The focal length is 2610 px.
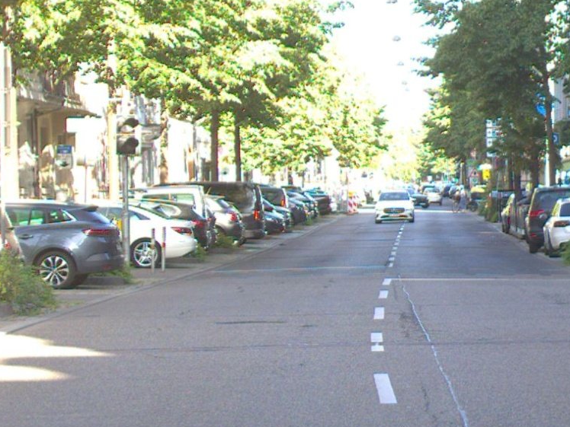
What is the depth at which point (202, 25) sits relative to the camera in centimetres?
5781

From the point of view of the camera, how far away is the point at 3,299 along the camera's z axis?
32.4m

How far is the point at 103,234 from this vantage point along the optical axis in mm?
42566

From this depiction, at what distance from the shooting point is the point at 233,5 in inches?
2402

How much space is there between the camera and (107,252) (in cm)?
4249

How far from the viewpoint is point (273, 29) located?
2852 inches

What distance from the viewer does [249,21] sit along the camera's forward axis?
2396 inches
